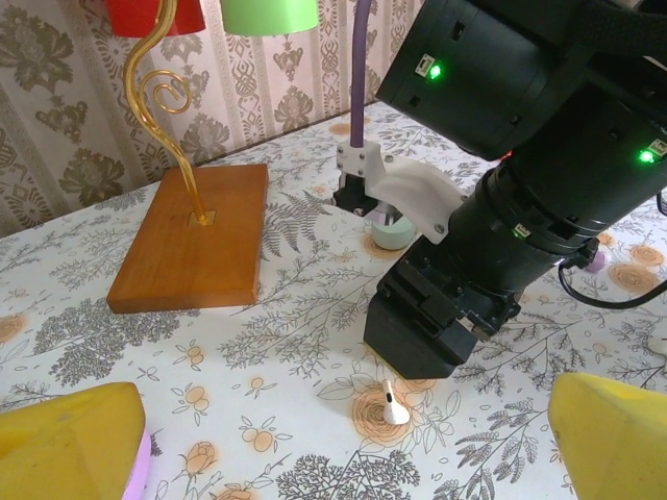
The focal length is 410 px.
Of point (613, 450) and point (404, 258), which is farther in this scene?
point (404, 258)

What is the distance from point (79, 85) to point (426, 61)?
1.365 ft

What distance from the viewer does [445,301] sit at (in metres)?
0.203

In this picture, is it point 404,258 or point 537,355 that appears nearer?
point 404,258

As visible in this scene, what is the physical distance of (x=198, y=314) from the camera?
1.104 ft

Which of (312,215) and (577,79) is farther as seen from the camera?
(312,215)

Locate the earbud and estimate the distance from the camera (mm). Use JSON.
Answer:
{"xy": [395, 409], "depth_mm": 256}

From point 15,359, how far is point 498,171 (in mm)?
363

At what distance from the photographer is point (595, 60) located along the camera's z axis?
14.3 centimetres

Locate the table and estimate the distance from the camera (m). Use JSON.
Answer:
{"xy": [261, 417], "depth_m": 0.268}

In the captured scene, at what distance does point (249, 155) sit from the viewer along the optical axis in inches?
21.48

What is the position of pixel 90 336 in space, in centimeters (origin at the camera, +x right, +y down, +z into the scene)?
(-19.7, 6.9, 32.1)

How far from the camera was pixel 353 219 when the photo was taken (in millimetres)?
430

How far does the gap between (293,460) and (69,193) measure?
15.84 inches

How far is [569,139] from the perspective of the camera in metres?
0.161

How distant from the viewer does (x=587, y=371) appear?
286mm

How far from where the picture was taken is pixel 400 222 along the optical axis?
0.380m

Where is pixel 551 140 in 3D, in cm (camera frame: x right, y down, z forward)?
(8.9, -4.6, 16.7)

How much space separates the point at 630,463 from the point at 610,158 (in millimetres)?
124
